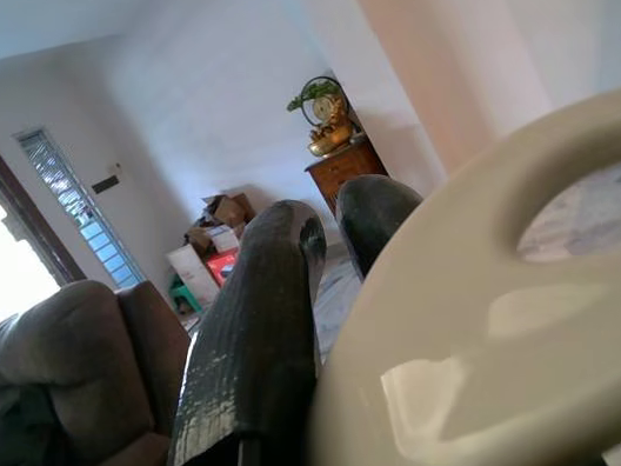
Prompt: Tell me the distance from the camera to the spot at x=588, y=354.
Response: 69mm

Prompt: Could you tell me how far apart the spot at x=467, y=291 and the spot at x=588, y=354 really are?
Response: 24mm

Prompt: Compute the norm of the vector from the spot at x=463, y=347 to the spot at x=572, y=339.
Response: 16mm

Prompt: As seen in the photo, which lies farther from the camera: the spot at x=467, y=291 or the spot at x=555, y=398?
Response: The spot at x=467, y=291

